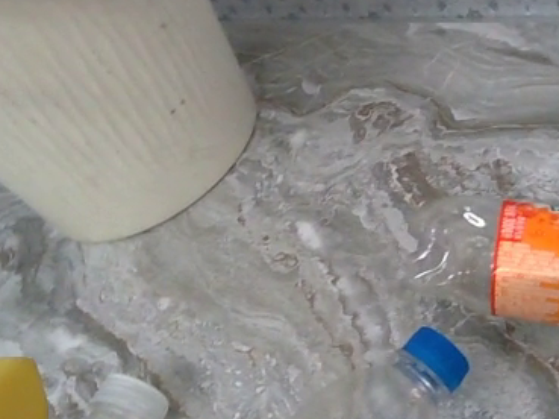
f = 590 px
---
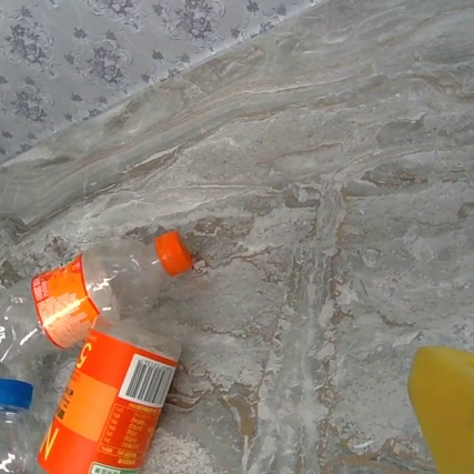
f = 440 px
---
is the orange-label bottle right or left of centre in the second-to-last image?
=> right
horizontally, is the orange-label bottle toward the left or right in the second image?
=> left
